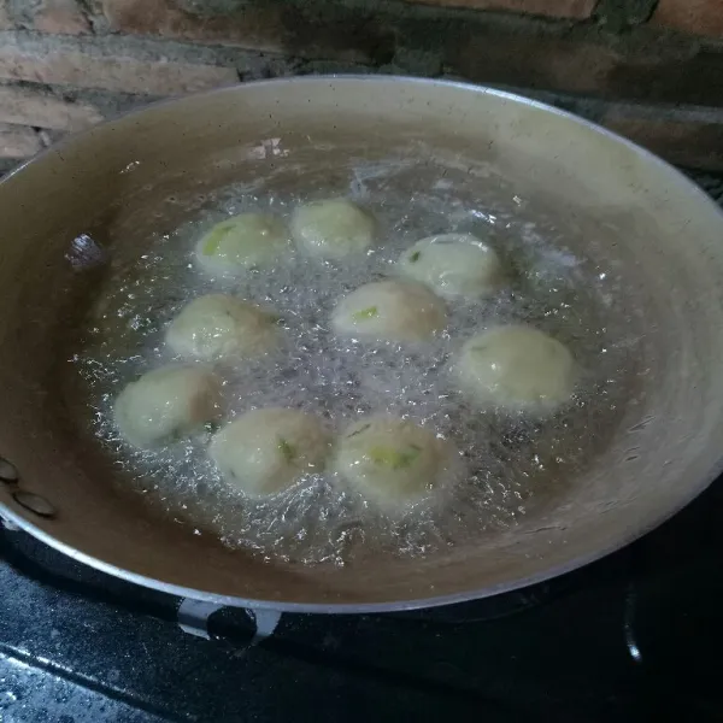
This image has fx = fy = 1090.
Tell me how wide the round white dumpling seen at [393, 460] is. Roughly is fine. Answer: Approximately 48 millimeters.
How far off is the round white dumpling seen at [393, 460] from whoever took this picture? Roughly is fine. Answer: 448 millimeters or so.
